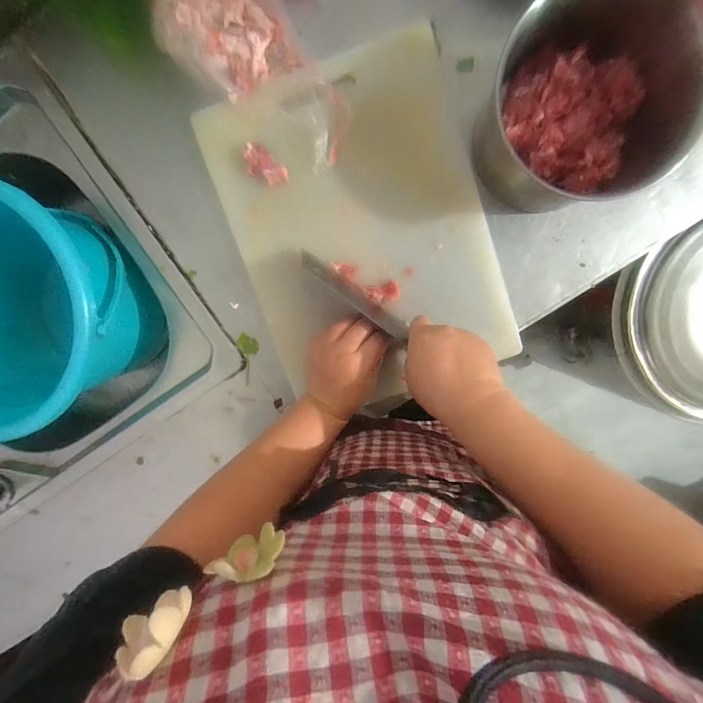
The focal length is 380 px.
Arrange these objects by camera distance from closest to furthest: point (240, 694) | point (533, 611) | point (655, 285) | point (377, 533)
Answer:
1. point (240, 694)
2. point (533, 611)
3. point (377, 533)
4. point (655, 285)

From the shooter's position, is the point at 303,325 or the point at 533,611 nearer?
the point at 533,611

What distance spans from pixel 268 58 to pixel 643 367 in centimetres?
68.9

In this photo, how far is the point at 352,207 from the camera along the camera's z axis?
1.404ft

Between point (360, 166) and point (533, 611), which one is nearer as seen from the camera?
point (533, 611)

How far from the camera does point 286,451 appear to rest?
0.36m

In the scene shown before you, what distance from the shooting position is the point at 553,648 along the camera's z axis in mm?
138

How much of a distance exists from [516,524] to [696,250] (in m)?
0.57

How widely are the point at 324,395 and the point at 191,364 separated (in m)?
0.20

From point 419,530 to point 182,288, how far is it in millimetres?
390

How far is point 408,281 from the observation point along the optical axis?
438 mm

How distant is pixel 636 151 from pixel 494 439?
1.119ft

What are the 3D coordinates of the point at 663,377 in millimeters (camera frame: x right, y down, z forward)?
(505, 43, 610)

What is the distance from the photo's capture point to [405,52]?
0.41 meters

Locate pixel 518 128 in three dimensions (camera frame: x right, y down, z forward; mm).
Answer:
(178, -239, 403)

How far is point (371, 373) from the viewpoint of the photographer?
15.57 inches

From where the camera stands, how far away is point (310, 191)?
42.6cm

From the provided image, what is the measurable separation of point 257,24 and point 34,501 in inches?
25.63

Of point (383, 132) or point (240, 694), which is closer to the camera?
point (240, 694)

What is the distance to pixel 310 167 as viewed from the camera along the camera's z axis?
41.9 cm

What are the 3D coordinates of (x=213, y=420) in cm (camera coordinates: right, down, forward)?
(-18.2, 9.1, 49.5)

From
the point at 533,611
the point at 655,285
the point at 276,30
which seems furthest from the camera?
the point at 655,285

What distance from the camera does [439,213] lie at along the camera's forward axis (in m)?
0.42
